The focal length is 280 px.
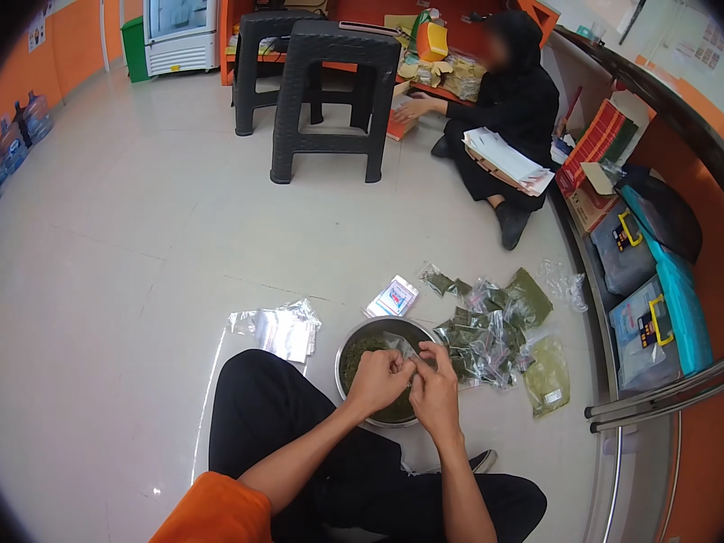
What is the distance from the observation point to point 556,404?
58.4cm

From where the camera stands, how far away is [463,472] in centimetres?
30.2

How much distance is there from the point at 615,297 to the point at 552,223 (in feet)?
1.510

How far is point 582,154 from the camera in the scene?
36.46 inches

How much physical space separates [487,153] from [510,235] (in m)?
0.301

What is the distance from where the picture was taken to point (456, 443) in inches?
12.92

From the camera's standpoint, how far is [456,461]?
310mm

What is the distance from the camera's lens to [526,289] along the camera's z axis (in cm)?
71.7

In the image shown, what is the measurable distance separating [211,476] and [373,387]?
10.25 inches

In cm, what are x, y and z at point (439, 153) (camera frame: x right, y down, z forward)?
(30.3, -47.2, 101.2)

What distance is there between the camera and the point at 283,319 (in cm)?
59.7

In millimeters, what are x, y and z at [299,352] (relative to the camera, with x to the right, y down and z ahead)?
(-135, 172, 573)

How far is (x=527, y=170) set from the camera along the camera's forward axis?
33.27 inches

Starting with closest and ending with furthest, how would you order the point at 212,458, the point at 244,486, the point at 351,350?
1. the point at 244,486
2. the point at 212,458
3. the point at 351,350

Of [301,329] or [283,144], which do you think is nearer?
[301,329]

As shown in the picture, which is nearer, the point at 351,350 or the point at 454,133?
the point at 351,350

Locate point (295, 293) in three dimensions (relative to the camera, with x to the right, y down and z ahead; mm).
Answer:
(-156, 52, 642)

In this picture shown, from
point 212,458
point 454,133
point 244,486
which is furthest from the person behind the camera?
point 454,133

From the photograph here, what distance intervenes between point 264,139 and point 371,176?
43.0 centimetres

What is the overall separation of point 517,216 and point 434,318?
47.7 cm

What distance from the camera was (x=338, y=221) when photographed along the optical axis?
77.4 cm

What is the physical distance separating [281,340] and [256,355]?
159 mm

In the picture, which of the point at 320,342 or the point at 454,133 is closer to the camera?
the point at 320,342
